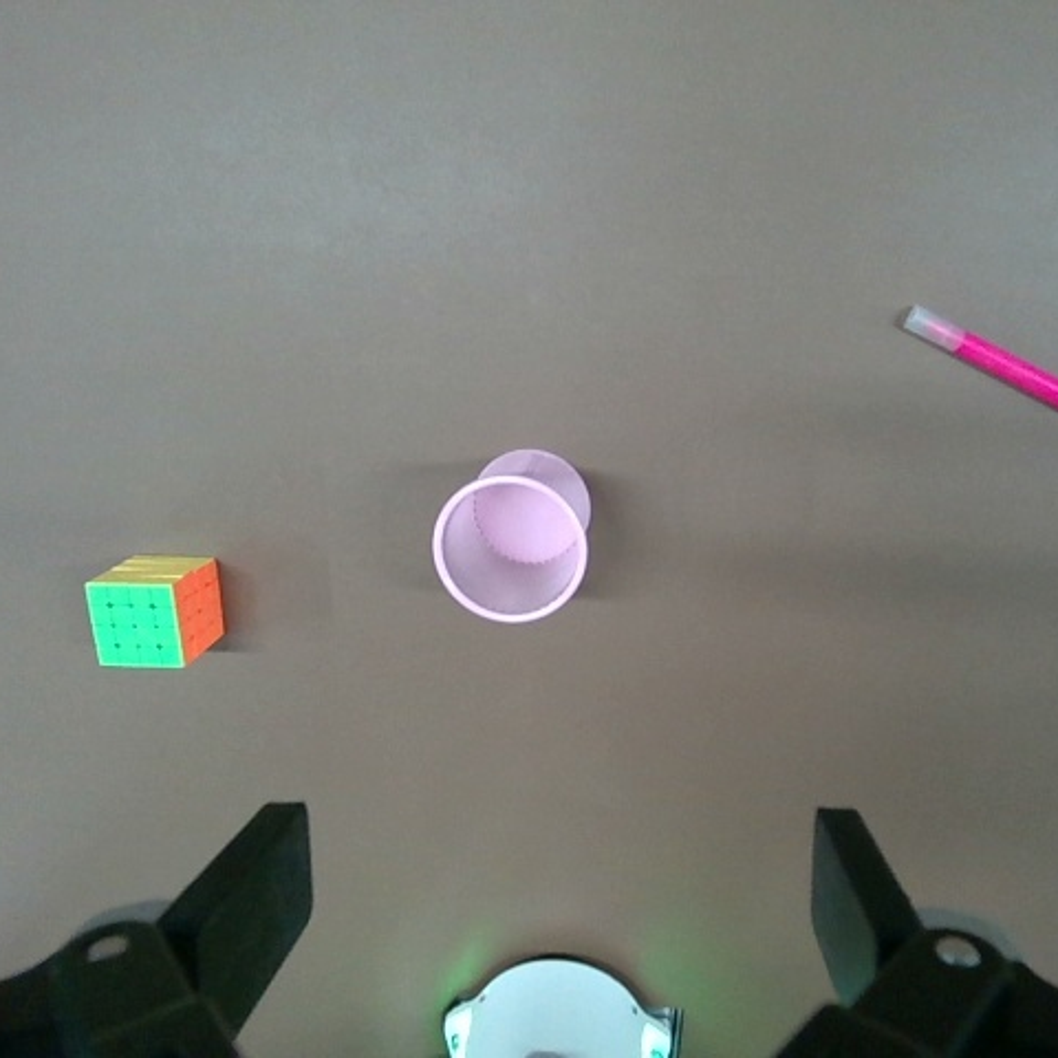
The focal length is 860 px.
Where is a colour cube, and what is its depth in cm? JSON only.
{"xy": [157, 611], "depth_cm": 56.1}
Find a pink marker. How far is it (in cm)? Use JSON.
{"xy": [975, 351], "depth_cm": 54.4}
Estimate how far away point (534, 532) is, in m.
0.589
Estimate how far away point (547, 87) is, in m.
0.516
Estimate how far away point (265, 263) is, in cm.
55.2
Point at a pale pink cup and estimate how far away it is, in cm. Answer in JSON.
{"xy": [510, 534], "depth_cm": 59.1}
